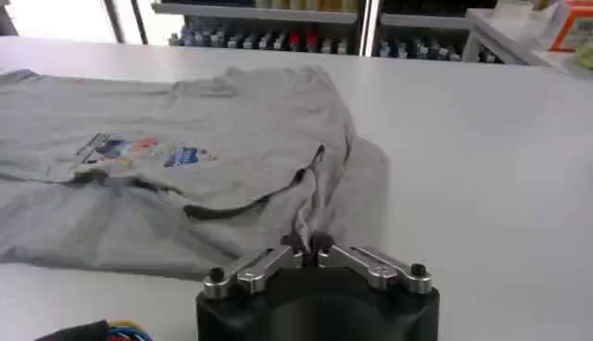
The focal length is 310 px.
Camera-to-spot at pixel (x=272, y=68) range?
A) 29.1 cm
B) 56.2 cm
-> B)
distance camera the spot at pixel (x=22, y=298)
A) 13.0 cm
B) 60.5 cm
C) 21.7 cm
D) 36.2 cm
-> C)
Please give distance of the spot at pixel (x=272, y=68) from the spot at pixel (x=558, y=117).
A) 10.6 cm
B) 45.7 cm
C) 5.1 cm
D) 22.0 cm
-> B)
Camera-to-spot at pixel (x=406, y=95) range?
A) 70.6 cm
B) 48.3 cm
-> B)
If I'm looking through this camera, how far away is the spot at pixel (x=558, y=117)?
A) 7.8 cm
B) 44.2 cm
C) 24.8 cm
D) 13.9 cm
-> B)
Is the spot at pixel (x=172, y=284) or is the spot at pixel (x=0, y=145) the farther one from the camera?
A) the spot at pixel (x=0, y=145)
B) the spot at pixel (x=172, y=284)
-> A)
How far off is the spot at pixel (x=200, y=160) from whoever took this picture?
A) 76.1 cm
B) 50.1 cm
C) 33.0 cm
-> C)
